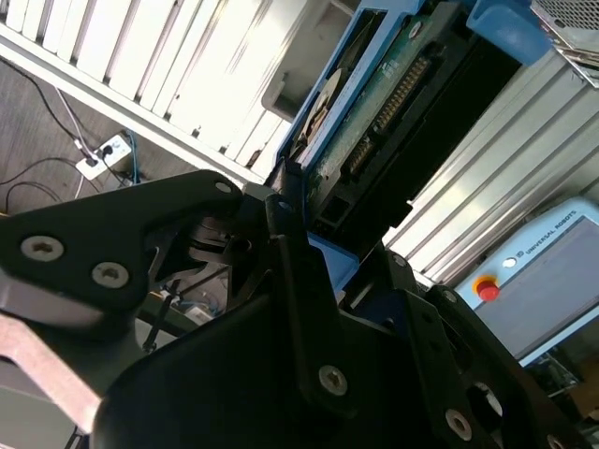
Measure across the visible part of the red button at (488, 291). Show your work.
Actual size ≈ 3.3 cm
Edge pixels: (480, 283), (496, 299)
Apparent size = sqrt((496 - 480)^2 + (299 - 283)^2) = 23 px
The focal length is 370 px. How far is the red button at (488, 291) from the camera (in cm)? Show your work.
Depth = focal length * actual size / apparent size = 370 * 3.3 / 23 = 53.1 cm
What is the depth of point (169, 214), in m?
0.090
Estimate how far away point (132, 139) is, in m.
1.365
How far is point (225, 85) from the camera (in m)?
0.446
